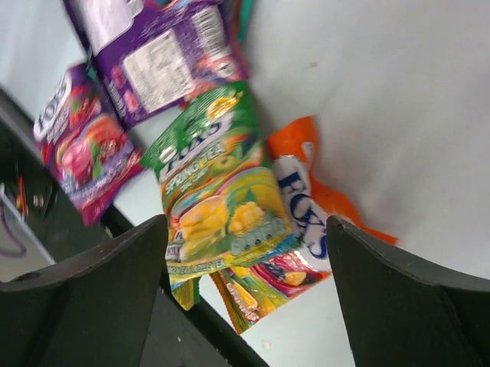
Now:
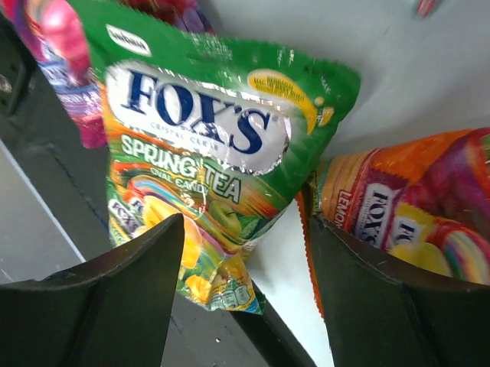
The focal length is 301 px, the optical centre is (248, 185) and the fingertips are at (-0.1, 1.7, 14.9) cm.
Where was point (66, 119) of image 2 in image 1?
[74, 211]
